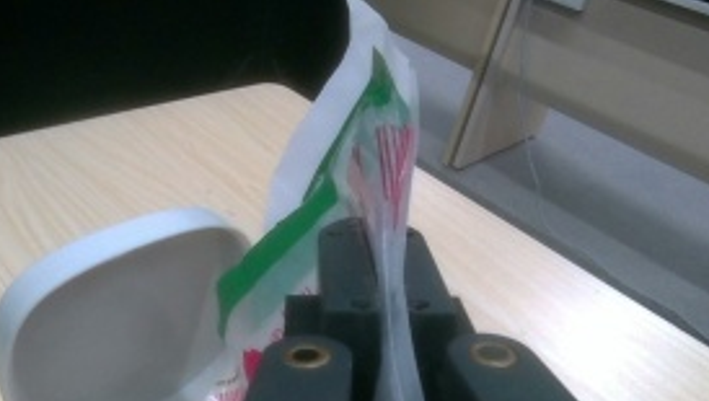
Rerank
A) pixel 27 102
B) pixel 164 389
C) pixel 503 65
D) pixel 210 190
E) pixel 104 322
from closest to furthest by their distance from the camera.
pixel 104 322, pixel 164 389, pixel 210 190, pixel 27 102, pixel 503 65

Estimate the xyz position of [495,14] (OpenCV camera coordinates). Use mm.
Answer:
(387, -515, 1614)

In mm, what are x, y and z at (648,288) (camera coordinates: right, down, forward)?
(827, 251, 1643)

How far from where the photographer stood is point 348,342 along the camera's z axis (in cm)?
8.0

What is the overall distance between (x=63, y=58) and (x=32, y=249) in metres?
0.535

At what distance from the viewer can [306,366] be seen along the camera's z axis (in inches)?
2.69

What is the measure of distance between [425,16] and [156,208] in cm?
153.5

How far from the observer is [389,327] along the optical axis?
81 millimetres

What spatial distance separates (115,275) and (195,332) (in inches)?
1.82

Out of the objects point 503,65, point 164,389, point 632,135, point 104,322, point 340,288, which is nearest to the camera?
point 340,288

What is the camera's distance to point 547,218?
1.835 m

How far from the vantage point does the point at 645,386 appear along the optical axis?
1.269 feet

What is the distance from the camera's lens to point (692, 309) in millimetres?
1605

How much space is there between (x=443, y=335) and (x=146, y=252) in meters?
0.087

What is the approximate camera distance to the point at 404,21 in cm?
185.8

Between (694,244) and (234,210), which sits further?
(694,244)

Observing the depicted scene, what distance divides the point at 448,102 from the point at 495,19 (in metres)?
0.576

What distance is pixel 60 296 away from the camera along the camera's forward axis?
12.4 cm

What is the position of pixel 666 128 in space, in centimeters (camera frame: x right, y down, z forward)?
(77.9, -18.0, 147.9)

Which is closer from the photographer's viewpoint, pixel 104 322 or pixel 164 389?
pixel 104 322

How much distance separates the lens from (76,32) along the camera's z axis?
79.5cm

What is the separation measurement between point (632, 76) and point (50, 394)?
1587mm

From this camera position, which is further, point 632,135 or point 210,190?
point 632,135
